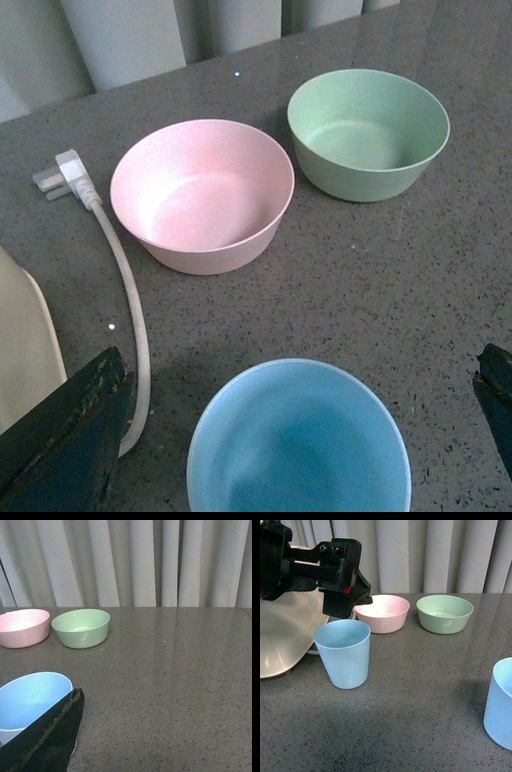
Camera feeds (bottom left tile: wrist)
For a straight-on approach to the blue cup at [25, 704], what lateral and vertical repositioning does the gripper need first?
left by 14.7 centimetres and down by 11.1 centimetres
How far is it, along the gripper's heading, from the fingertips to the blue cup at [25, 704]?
roughly 10.0 centimetres
